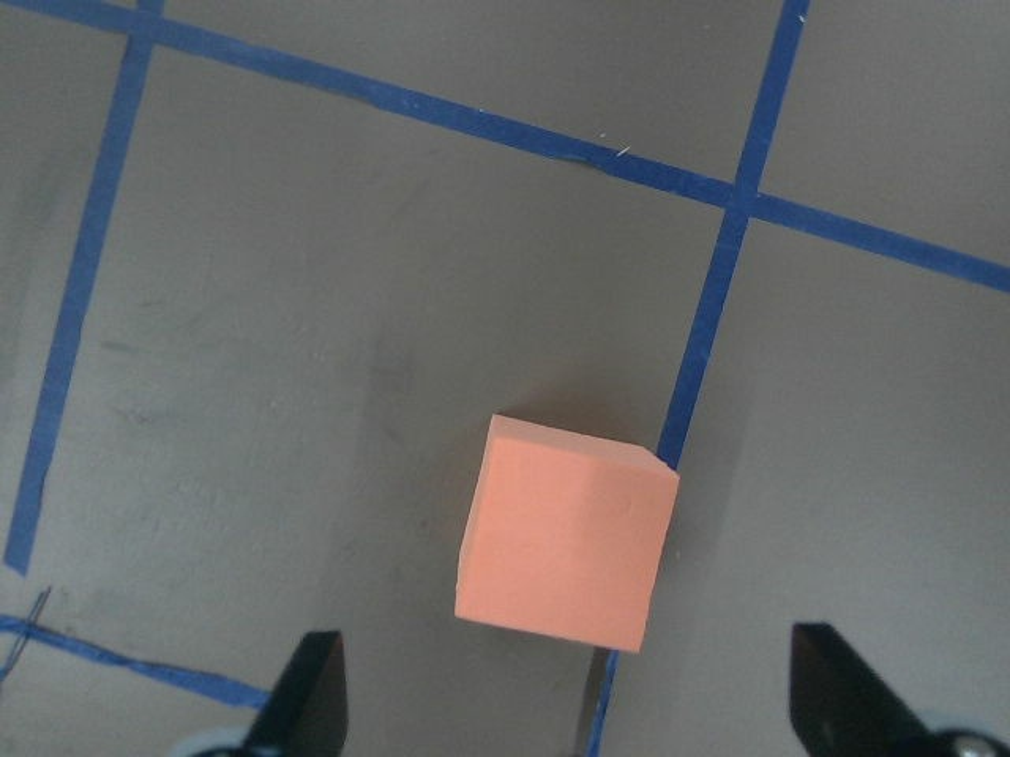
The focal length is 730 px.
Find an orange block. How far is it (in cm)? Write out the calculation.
Position in the image: (573, 508)
Edges: (470, 514), (658, 555)
Size in the image = √((658 − 470)² + (555 − 514)²) = 192 px
Physical size ≈ 6.1 cm
Distance from the camera = focal length × physical size ÷ size in the image = 730 × 6.1 ÷ 192 = 23.2 cm
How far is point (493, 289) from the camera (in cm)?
28.4
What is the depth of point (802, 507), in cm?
29.5
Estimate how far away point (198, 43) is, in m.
0.273
